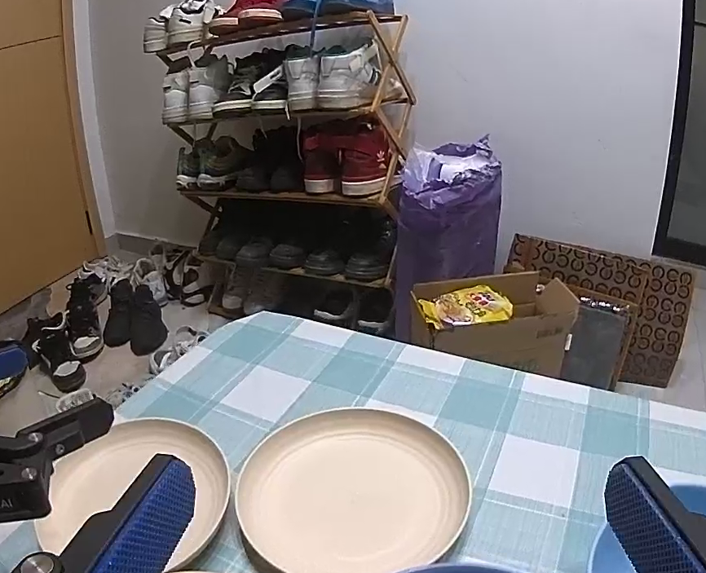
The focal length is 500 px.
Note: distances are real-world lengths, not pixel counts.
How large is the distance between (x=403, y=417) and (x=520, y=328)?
21.94 inches

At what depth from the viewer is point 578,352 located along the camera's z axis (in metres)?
1.13

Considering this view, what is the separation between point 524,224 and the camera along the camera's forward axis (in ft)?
4.09

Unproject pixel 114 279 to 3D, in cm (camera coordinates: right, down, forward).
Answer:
(-90.0, -3.6, 173.6)

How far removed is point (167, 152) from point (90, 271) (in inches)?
21.69

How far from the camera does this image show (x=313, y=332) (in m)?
0.65

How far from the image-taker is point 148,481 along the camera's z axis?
0.10 meters

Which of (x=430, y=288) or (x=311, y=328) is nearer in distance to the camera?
(x=311, y=328)

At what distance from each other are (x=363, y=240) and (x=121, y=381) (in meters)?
0.78

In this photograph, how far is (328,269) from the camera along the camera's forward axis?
127.4cm

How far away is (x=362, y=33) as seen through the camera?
3.614 feet

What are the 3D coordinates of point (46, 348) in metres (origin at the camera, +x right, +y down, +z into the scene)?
(-0.918, 0.165, 1.284)

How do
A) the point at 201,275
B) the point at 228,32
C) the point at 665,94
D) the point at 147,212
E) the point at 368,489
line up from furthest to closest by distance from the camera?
the point at 147,212, the point at 201,275, the point at 228,32, the point at 665,94, the point at 368,489

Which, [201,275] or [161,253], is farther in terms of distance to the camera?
[161,253]

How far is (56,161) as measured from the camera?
181.9 cm

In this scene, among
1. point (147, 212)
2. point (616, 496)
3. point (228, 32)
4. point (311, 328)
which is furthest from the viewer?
point (147, 212)

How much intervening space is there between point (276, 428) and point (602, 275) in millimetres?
961

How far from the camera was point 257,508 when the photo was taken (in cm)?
39.2

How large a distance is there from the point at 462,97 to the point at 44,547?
1229 millimetres

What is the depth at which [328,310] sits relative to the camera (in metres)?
1.37

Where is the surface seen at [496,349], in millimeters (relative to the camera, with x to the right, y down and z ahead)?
(281, 122, 948)

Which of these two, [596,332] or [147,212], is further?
[147,212]

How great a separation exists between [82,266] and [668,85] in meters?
2.27
